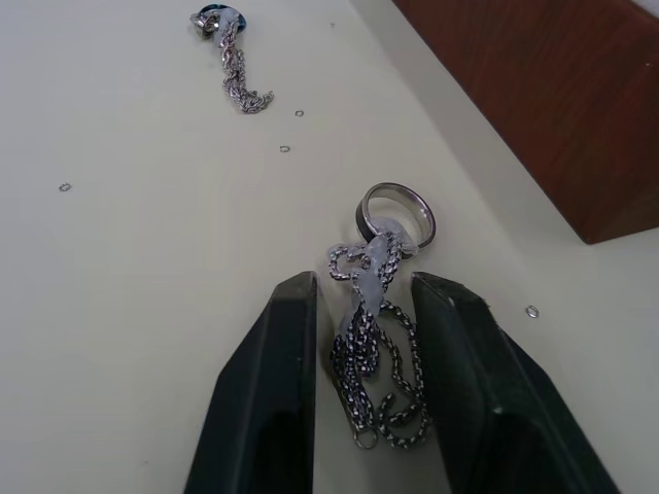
The photo places the point at (x=550, y=19) at a depth of 108 mm.
In this image, the depth of the point at (x=401, y=139) is roughly 144 mm.
By my estimate, the point at (x=427, y=171) is 135 mm from the camera.
As the crow flies, the point at (x=171, y=300) to the point at (x=188, y=284) is 6 mm.
The range from the camera to the point at (x=511, y=236) is 119 mm.
The direct distance between the point at (x=427, y=171) and the point at (x=401, y=139) works out to 17 mm.
